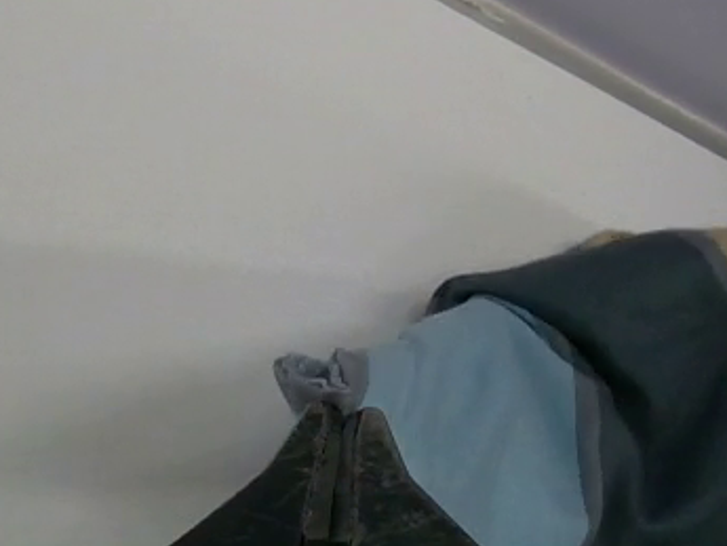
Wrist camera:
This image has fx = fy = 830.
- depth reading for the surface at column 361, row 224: 40.3 cm
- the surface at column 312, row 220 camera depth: 38.8 cm
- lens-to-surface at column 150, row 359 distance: 32.0 cm
